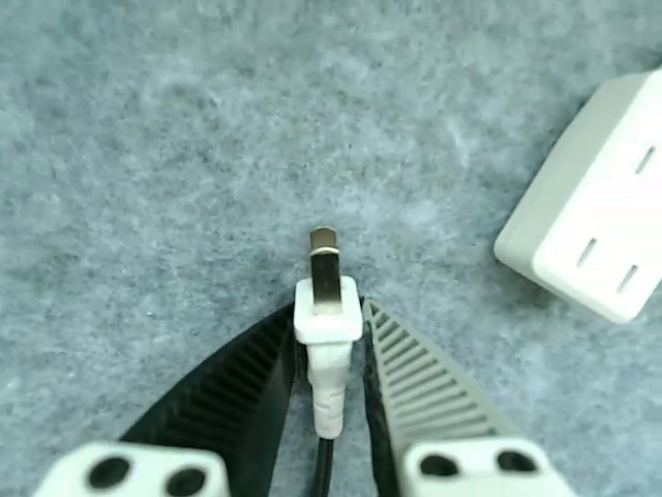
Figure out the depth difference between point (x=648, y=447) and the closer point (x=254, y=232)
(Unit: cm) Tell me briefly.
by 2.9cm
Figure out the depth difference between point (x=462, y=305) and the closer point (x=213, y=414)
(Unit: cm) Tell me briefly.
by 3.5cm
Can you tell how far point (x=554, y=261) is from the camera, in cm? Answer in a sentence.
The camera is 9.7cm from point (x=554, y=261).
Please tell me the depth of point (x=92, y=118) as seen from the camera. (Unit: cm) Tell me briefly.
Roughly 10.2cm from the viewpoint.
